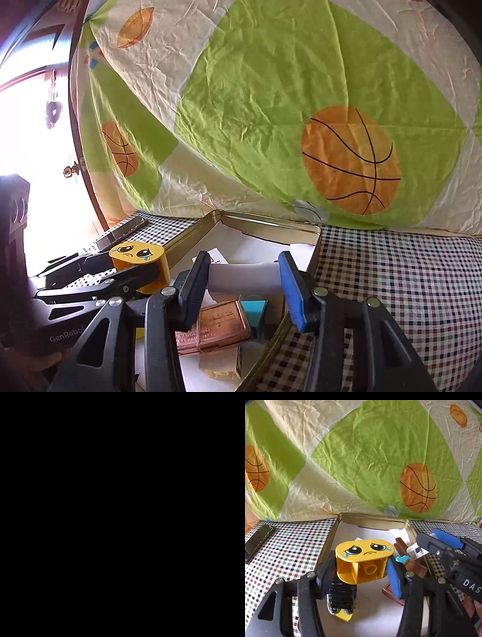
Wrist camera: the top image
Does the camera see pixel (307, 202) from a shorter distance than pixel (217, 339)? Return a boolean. false
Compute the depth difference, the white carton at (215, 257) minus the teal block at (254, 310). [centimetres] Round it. 9
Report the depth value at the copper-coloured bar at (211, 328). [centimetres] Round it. 13
